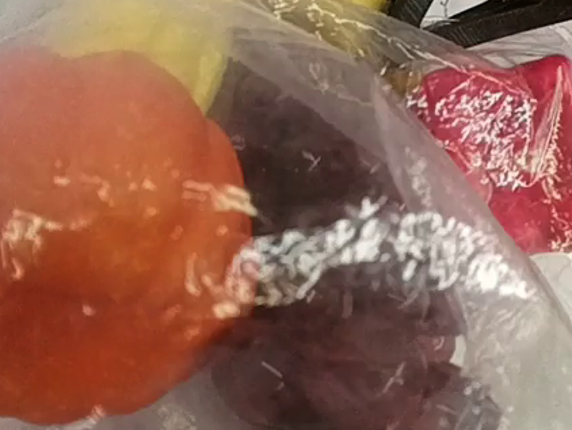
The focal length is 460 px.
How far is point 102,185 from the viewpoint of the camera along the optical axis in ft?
0.235

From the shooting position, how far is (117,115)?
3.03 inches

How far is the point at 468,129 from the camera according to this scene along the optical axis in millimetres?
123

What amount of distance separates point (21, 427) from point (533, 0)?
0.220 metres

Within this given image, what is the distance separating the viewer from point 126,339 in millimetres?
77

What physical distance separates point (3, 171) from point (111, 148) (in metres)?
0.019

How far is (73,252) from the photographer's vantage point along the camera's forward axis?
0.226ft

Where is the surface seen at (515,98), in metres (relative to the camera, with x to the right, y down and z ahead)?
(0.068, -0.035, 0.120)

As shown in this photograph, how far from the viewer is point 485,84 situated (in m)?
0.123

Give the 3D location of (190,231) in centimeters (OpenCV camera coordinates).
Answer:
(-1.7, 0.3, 8.0)

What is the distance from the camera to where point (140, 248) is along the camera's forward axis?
75 mm

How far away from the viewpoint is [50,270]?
0.068m

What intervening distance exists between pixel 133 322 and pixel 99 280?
10 millimetres

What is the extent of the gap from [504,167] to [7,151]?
12.3 centimetres

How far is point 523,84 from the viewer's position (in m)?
0.121

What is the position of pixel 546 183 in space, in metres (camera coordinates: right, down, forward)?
(0.076, -0.009, 0.118)

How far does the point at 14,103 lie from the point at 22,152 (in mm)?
11
